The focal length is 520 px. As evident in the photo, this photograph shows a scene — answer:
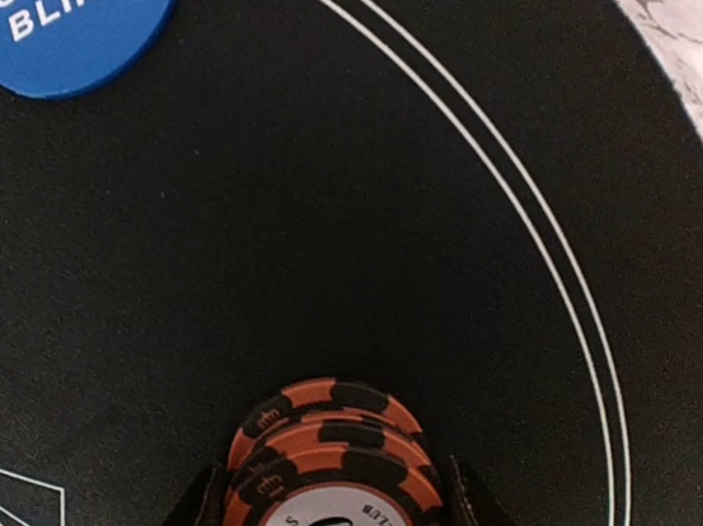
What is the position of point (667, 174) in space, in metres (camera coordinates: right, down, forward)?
(0.072, -0.019, 0.103)

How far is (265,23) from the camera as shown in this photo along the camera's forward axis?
0.09 metres

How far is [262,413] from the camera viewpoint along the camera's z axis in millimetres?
95

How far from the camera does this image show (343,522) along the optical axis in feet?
0.26

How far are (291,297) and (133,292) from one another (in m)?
0.03

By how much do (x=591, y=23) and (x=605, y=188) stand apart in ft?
0.12

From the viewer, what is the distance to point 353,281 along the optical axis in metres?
0.10

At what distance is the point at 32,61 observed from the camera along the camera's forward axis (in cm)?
8.4

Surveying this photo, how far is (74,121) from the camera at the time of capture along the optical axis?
89 millimetres

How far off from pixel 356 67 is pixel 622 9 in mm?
68

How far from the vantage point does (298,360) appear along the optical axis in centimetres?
9.7

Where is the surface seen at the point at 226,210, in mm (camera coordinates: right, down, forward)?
(-23, -9, 94)

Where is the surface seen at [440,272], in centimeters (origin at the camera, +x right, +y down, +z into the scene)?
(1.7, 0.2, 9.9)

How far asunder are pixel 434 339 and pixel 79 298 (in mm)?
70

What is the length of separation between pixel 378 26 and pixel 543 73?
36 mm

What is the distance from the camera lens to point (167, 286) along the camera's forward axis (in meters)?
0.09

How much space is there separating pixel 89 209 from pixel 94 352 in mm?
28

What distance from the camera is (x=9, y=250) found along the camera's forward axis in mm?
90
